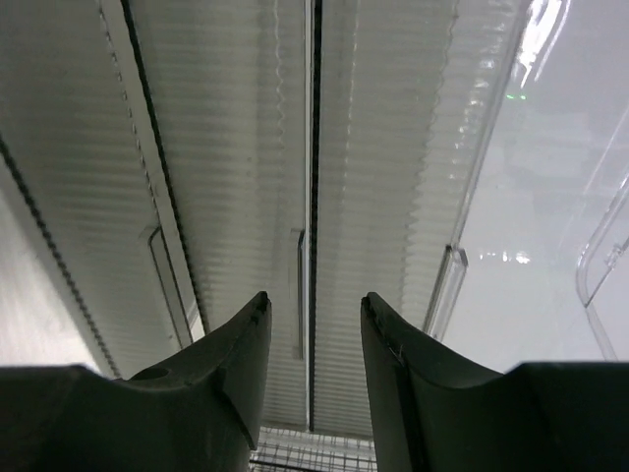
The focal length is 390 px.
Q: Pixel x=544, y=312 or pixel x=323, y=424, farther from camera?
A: pixel x=544, y=312
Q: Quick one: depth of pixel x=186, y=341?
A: 18.2 centimetres
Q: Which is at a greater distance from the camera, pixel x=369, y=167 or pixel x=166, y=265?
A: pixel x=166, y=265
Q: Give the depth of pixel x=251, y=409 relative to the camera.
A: 9.8 centimetres
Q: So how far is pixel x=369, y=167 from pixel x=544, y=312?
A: 30.6 centimetres
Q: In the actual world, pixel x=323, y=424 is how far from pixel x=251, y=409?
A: 14.7 centimetres
